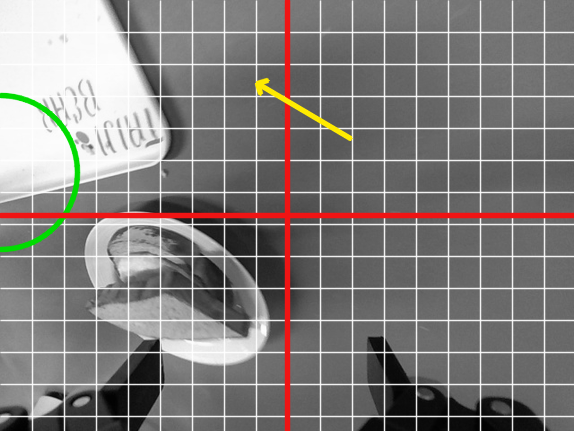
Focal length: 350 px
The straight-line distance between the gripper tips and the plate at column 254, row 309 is 0.190 m.
